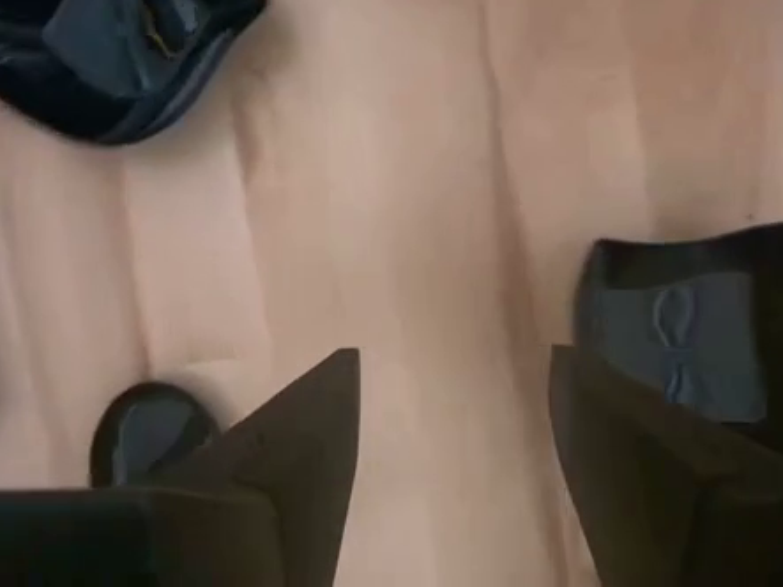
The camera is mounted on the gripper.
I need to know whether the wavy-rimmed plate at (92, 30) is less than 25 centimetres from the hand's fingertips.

Yes

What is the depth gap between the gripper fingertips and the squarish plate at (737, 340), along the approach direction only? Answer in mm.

Approximately 78 millimetres

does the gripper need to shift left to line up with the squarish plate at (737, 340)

No

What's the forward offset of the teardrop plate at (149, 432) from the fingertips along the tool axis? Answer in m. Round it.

Approximately 0.07 metres

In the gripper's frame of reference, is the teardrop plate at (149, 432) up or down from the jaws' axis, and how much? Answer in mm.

Down by 67 millimetres

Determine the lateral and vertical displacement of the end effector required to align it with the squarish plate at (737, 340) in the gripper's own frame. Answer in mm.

Right by 102 millimetres; down by 34 millimetres

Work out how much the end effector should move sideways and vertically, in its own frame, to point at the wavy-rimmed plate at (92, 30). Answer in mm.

Left by 111 millimetres; up by 64 millimetres

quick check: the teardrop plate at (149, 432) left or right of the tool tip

Left

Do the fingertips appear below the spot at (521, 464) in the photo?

No

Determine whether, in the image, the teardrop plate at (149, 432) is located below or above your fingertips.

Below

